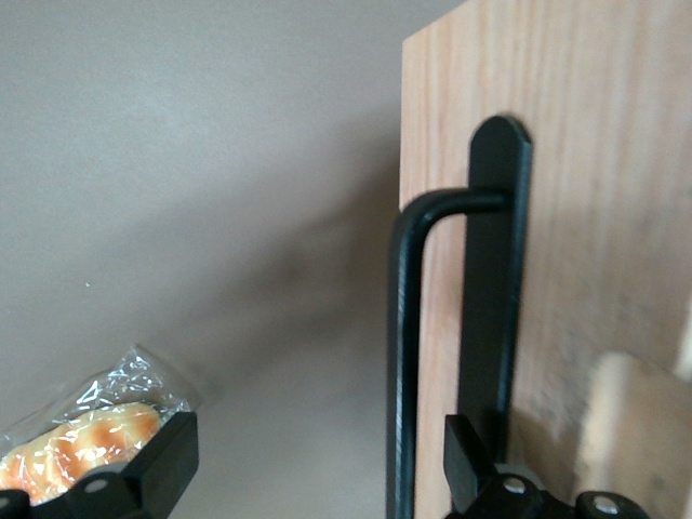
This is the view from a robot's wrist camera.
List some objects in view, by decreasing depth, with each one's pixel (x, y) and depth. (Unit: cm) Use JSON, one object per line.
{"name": "plastic-wrapped bread", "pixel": [45, 467], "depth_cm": 31.6}
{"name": "wooden board with handle", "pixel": [601, 90], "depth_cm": 10.4}

